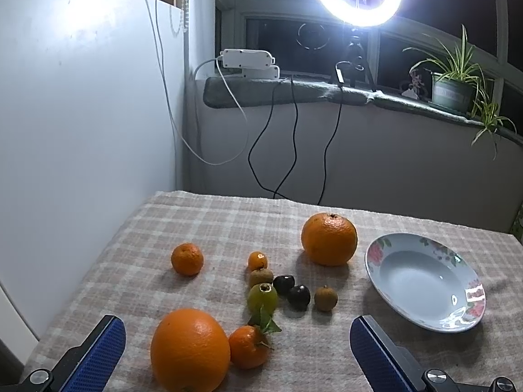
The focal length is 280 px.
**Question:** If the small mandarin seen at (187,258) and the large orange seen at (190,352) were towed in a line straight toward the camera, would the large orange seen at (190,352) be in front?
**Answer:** yes

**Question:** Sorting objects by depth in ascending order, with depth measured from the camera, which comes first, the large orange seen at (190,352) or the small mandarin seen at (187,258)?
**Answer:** the large orange

